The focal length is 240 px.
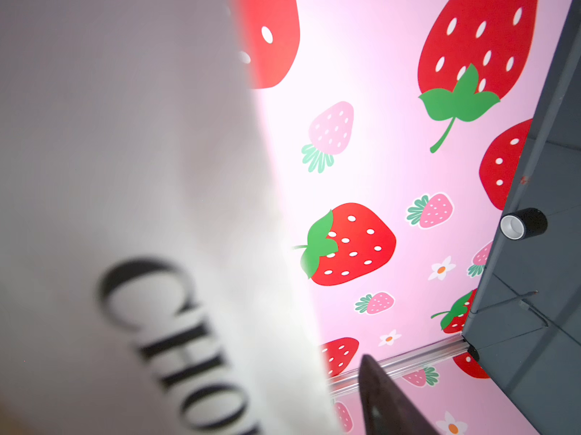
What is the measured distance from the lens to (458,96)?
0.364m

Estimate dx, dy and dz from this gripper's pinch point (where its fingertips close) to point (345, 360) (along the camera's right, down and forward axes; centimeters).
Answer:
(14.8, 29.9, 54.1)

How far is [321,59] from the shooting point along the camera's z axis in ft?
0.978

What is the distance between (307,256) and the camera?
17.19 inches

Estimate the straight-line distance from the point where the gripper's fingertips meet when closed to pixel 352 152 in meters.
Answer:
0.321

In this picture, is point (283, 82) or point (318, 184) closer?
point (283, 82)

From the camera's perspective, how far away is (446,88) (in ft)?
1.162

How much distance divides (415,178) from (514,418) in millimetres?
587

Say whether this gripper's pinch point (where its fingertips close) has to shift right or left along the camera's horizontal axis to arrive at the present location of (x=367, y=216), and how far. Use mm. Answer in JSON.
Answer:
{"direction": "right", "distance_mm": 136}

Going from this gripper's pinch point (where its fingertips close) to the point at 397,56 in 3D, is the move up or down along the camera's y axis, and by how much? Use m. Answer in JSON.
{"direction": "up", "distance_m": 0.242}

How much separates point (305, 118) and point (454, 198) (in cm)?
31.6

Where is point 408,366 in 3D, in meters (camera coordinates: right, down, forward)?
(0.321, 0.383, 0.665)

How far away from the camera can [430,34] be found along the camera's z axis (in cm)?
31.6

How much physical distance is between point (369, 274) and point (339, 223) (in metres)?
0.148

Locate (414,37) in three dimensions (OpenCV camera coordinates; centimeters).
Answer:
(15.0, -20.4, 31.3)

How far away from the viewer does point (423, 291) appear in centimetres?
56.4

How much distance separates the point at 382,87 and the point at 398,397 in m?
0.345

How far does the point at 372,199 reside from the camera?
412 mm

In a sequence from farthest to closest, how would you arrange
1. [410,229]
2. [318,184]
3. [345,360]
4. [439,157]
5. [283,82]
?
[345,360] → [410,229] → [439,157] → [318,184] → [283,82]

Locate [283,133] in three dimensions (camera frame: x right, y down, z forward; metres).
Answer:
(-0.011, -0.103, 0.326)

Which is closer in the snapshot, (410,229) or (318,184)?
(318,184)

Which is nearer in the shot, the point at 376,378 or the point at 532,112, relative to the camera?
the point at 376,378

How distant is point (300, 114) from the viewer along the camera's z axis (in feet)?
1.051

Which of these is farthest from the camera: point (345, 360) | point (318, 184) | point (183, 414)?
point (345, 360)

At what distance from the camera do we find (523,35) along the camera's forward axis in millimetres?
347

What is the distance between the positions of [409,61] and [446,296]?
0.506 meters

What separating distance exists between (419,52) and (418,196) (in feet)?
0.667
